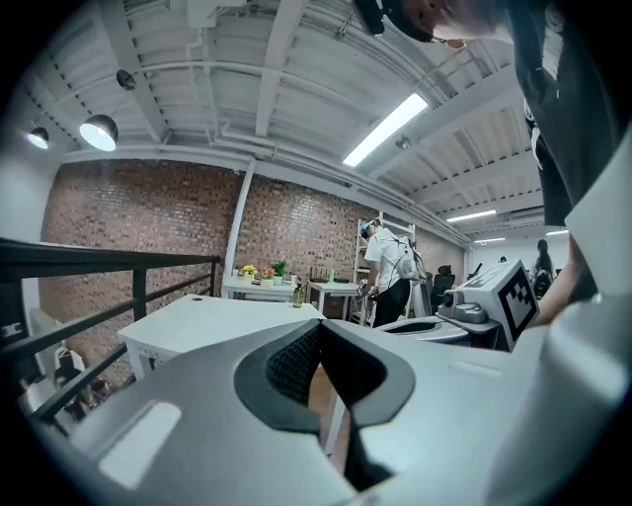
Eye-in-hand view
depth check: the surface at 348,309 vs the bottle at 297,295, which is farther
The surface at 348,309, I'd say.

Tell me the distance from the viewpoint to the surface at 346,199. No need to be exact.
Around 2.6 m.

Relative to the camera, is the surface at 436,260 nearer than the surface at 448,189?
no

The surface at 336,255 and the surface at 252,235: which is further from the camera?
The surface at 336,255.

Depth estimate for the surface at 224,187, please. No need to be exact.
1.9 m.

